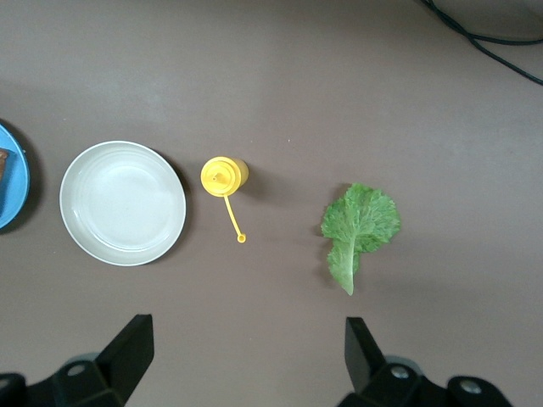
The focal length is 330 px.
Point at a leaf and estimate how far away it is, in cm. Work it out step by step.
Pixel: (361, 222)
Opposite edges: (329, 265), (381, 193)
Size in the image = √((381 - 329)² + (265 - 193)²) = 89 px
Real size ≈ 14.2 cm
Depth = focal length × real size / size in the image = 330 × 14.2 / 89 = 52.7 cm
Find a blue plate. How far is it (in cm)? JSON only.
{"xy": [15, 180], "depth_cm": 51.4}
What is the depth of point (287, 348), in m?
0.571
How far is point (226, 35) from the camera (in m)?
0.498
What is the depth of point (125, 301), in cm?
56.1
